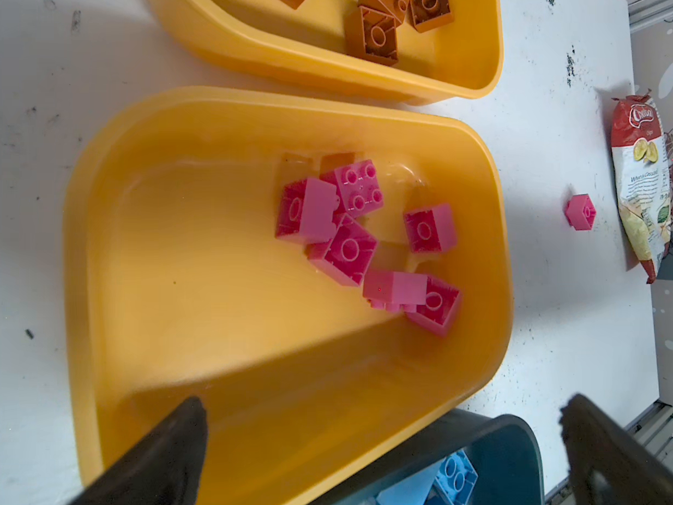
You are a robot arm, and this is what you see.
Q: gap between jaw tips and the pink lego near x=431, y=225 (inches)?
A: 7.4
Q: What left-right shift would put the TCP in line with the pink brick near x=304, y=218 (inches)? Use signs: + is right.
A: -1.7
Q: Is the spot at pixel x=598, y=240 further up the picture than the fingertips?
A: yes
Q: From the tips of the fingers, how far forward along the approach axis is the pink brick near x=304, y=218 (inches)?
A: 4.4
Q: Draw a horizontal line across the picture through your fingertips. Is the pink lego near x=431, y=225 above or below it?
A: above
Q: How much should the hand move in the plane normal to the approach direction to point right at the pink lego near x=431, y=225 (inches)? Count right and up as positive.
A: (1.4, -2.0)
